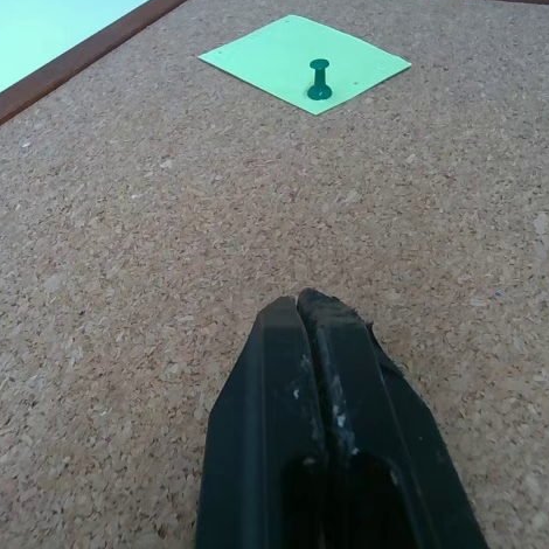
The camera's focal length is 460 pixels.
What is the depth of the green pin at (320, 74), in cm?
16.8
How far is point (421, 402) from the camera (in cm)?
7.0
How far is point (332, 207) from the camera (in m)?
0.129
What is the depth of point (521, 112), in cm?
14.9
